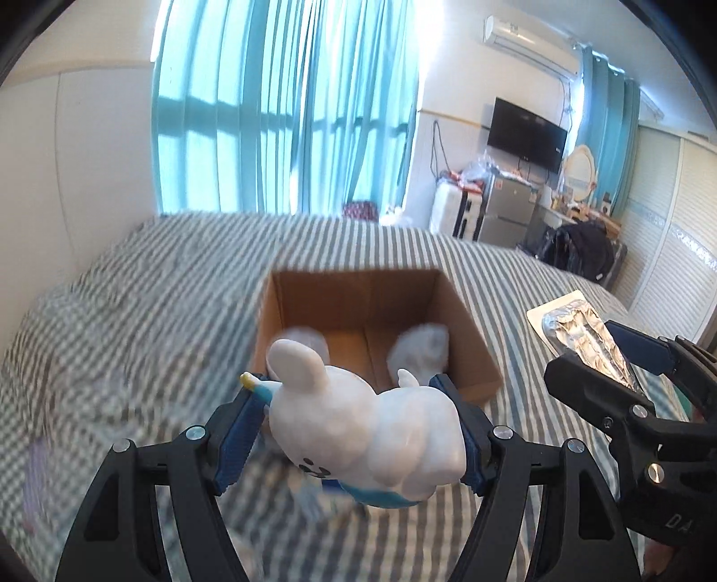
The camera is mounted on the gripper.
At which pixel can you see the small fridge, and how far away, in meters? column 507, row 211, 1.643 m
how far away is point column 541, row 263 from the camera in this shot
Measure in meters. Somewhere near 0.593 m.
Is a white suitcase visible? True or false? true
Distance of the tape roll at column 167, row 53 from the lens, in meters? I'd need a view that shows the tape roll, and this one doesn't.
Estimate the real-world distance between point column 215, row 165 and point column 360, row 160. Measure in meters. Estimated: 1.416 m.
Need depth of the wall TV at column 527, row 134 from the camera. Measure in meters. Roughly 1.512 m.
